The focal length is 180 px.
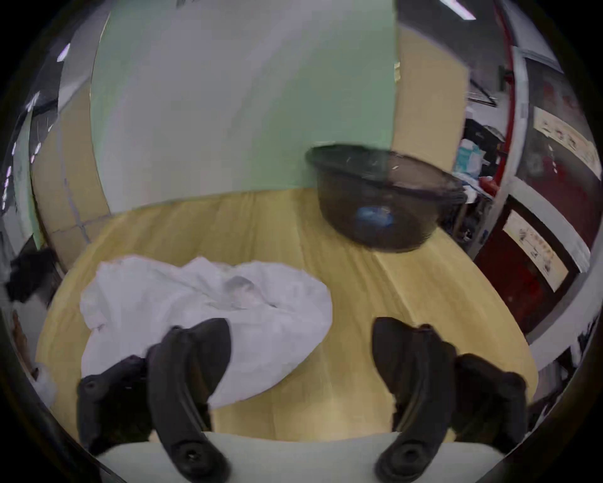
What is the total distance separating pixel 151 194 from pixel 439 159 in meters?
1.192

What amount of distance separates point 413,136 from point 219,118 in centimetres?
68.2

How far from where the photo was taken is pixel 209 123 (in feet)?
1.311

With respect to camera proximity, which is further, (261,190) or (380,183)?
(261,190)

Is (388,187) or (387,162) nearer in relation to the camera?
(388,187)

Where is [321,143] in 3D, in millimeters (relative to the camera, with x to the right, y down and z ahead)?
(59, -297, 487)

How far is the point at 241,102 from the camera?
38.3 centimetres

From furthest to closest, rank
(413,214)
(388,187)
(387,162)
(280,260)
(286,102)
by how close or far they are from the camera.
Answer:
(387,162) → (286,102) → (280,260) → (413,214) → (388,187)

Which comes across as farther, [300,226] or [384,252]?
[300,226]

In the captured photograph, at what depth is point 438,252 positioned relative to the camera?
346 millimetres

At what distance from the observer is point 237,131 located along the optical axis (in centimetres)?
43.2

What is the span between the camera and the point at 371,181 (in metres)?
0.232

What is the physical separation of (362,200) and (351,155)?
297 millimetres

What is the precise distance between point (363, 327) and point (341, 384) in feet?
0.284

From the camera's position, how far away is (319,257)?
339mm

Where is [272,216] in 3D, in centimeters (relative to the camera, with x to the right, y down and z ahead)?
(-7.5, -6.7, 46.0)

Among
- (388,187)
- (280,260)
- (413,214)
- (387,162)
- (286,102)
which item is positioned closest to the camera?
(388,187)

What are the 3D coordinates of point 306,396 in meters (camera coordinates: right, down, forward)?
(0.005, 0.175, 0.153)

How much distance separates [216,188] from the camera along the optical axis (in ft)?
1.708

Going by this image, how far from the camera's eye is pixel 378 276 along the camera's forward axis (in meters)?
0.298

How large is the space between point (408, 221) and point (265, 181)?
16.81 inches

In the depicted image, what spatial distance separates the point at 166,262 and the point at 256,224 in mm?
233

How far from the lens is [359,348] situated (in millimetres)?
199
